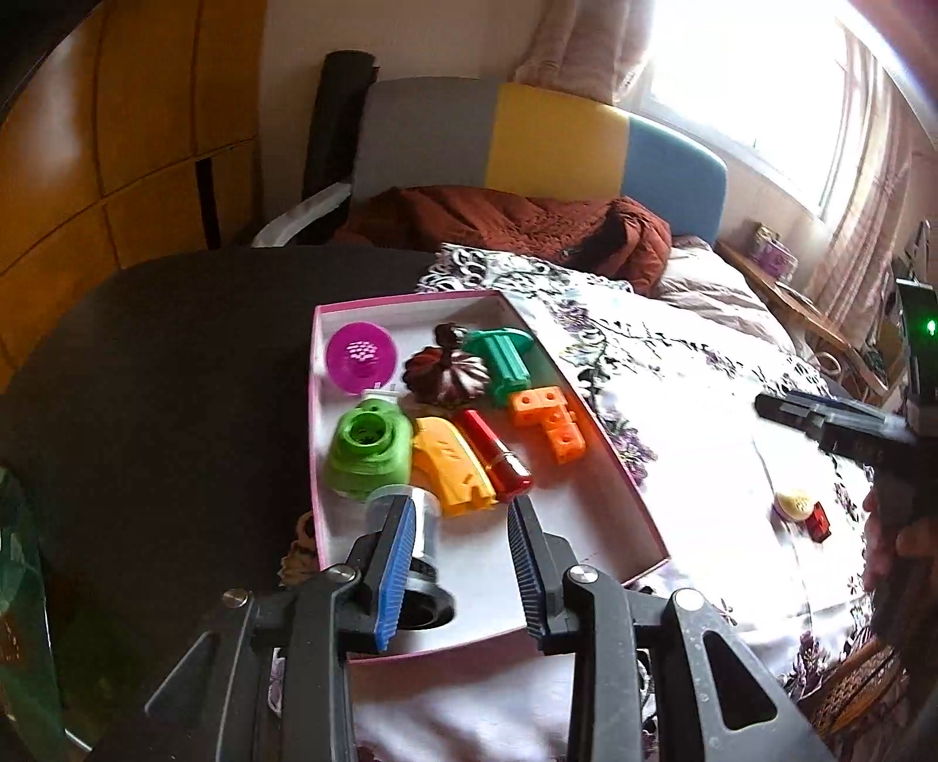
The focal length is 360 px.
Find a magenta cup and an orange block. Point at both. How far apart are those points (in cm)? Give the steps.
Magenta cup: pixel (361, 358), depth ≈ 27.1 cm
Orange block: pixel (551, 419), depth ≈ 25.9 cm
Difference across the image ≈ 15.2 cm
Depth difference = 27.1 - 25.9 = 1.2 cm
Distance = sqrt(difference across the image^2 + depth difference^2) = sqrt(15.2^2 + 1.2^2) = 15.2 cm
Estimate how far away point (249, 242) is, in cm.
108.6
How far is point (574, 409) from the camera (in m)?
0.266
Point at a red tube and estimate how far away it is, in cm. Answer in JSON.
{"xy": [496, 452], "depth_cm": 22.8}
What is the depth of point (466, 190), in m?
0.766
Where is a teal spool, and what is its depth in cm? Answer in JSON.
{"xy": [505, 364], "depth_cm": 27.2}
